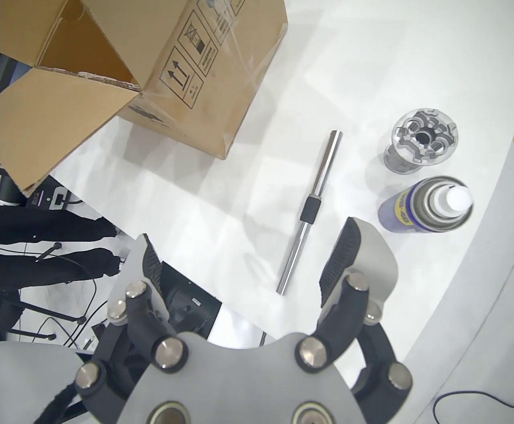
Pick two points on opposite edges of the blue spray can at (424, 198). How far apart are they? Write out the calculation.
Physical size ≈ 4.2 cm
Endpoints: (424, 179), (426, 232)
Apparent size = √((426 - 424)² + (232 - 179)²) = 53 px
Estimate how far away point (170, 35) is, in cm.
15.8
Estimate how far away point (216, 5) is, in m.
0.178
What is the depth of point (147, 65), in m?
0.156
